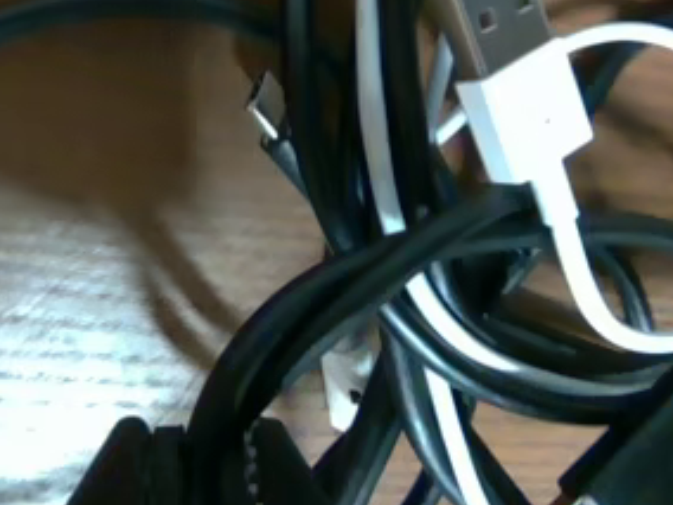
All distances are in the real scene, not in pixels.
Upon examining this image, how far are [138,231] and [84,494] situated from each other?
0.184 ft

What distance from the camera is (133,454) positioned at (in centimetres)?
8.0

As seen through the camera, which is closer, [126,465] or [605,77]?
[126,465]

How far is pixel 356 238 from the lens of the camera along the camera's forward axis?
0.111 meters

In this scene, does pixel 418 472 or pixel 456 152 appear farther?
pixel 418 472

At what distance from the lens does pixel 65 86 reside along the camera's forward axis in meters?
0.108

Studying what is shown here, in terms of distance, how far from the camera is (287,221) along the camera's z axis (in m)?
0.130

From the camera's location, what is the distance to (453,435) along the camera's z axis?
0.115m

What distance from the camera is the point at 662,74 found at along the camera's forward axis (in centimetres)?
14.9

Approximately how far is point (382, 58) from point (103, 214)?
0.050 meters

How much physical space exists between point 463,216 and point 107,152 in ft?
0.175

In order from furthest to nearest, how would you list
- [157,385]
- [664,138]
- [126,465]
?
1. [664,138]
2. [157,385]
3. [126,465]

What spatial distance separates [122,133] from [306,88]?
2.9 centimetres

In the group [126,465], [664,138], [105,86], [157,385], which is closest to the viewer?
[126,465]

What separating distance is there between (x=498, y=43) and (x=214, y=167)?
5.0 centimetres

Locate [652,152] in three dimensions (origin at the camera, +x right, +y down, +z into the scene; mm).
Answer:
(58, -19, 154)

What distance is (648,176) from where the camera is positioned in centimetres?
15.6

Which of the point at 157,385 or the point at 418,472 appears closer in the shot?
the point at 157,385

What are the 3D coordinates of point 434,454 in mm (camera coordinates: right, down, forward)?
(13, 28, 116)

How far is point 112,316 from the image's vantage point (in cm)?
12.4

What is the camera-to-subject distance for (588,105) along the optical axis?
14.2 cm

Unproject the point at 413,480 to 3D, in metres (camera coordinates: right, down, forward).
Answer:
(0.014, 0.044, 0.158)

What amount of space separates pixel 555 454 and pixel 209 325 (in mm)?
81
